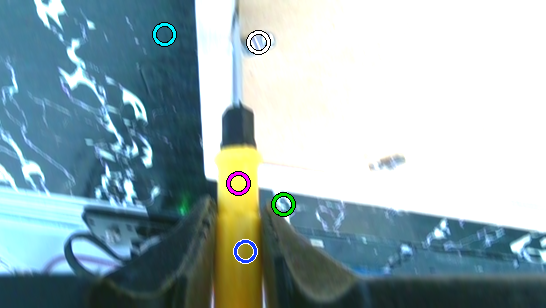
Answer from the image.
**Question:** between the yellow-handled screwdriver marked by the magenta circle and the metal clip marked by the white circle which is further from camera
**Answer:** metal clip

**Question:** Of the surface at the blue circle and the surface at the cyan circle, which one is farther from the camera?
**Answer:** surface at the cyan circle

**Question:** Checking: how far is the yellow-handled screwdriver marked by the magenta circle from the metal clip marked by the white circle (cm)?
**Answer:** 8.6

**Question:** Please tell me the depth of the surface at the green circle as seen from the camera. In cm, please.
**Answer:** 31.3

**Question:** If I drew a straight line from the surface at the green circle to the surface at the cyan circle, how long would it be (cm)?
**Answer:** 17.0

